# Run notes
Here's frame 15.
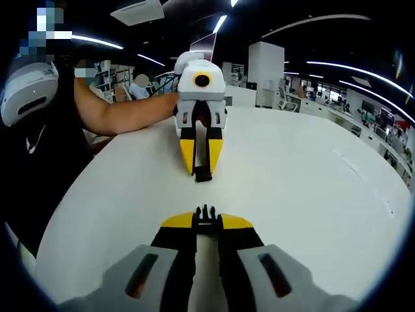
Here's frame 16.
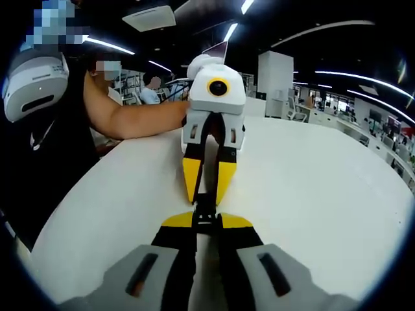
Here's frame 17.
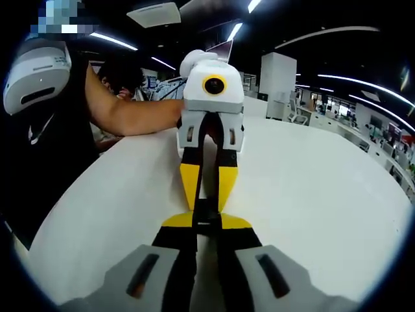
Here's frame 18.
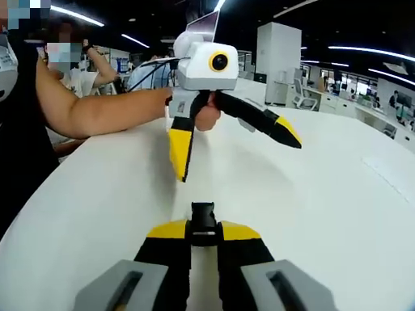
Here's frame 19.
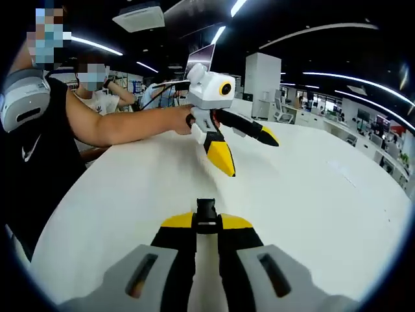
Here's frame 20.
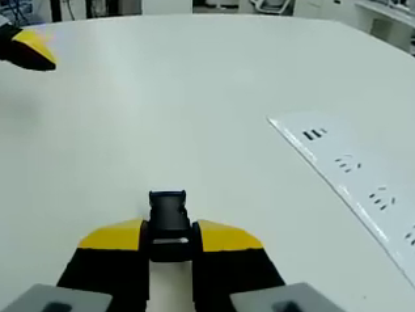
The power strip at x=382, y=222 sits 15.7 cm from the camera.
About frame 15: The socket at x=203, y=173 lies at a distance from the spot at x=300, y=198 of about 13.5 cm.
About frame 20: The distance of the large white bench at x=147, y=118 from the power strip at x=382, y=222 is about 20.1 cm.
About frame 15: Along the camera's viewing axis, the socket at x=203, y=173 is 18.0 cm out.
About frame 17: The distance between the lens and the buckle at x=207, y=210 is 12.5 cm.
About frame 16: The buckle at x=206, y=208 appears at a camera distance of 13.3 cm.
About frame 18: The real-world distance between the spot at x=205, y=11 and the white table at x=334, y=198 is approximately 489.0 cm.
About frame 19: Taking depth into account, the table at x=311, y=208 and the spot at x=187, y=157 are 23.9 cm apart.
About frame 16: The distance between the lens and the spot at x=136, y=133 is 30.8 cm.
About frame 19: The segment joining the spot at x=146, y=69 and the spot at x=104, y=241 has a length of 689.5 cm.
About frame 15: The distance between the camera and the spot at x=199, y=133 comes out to 30.5 cm.
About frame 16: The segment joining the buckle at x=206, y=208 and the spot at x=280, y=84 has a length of 493.2 cm.
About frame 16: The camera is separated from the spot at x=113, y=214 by 11.8 cm.
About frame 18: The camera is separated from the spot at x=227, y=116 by 46.4 cm.
